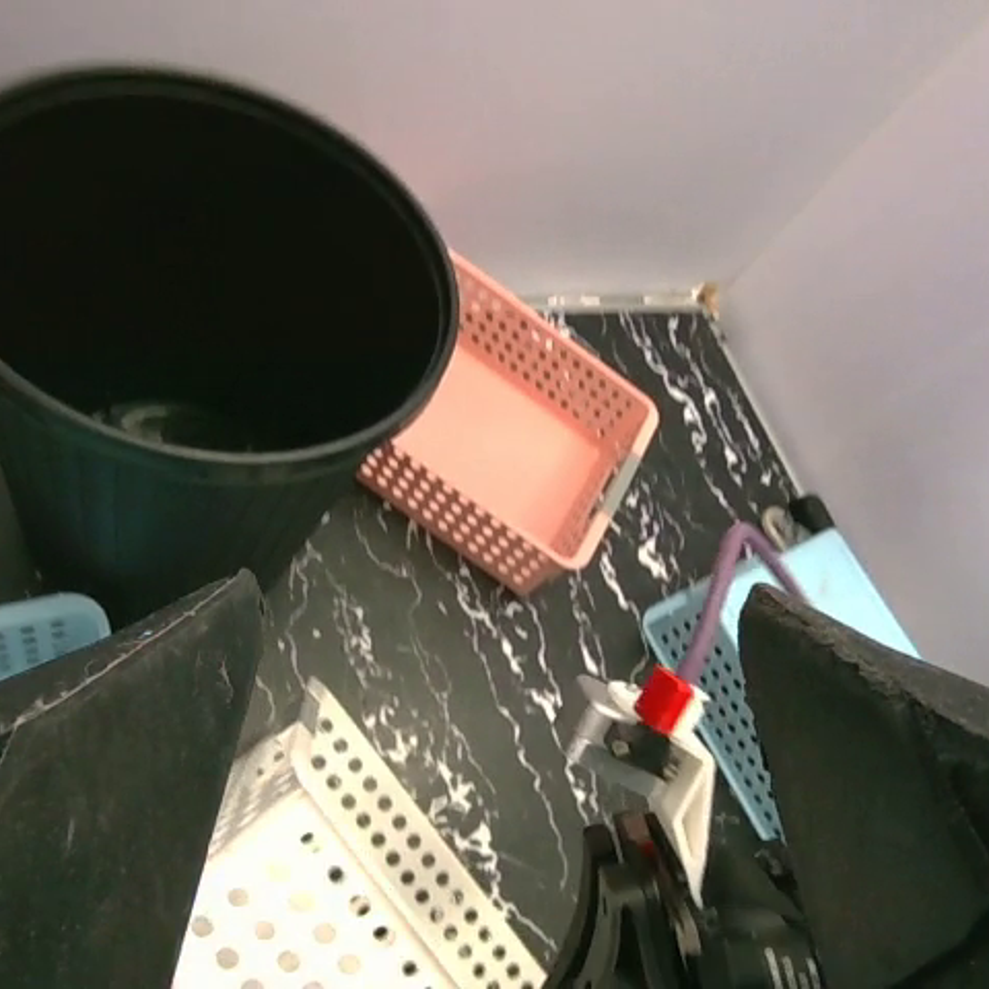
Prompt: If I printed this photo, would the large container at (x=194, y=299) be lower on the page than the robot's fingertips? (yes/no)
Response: no

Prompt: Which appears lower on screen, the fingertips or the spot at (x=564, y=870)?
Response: the spot at (x=564, y=870)

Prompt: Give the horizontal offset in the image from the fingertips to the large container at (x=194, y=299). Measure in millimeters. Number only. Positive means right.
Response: -201

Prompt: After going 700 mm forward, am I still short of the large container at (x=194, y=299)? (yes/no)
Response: no

